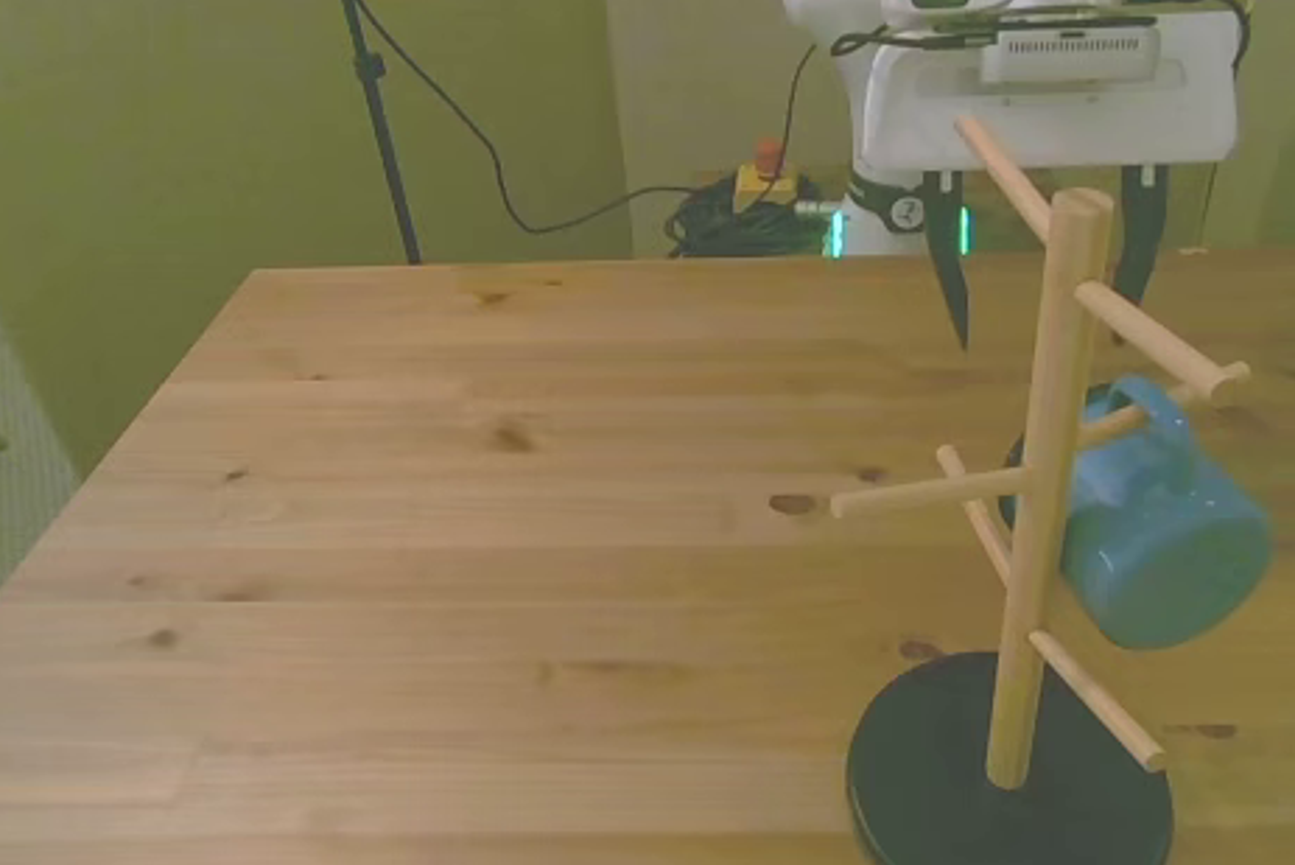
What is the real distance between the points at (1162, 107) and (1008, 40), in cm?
8.9
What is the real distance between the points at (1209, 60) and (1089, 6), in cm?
7.6
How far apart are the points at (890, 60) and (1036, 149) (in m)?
0.09
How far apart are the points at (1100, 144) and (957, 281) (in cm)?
10.4
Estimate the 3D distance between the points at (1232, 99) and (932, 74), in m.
0.16
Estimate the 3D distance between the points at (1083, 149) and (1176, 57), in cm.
6.6
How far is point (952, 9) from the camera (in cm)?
56.5
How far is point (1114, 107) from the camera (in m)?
0.58
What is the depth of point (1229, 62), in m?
0.57
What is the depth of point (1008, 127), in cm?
58.6
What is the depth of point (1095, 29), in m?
0.57
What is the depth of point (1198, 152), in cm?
58.2
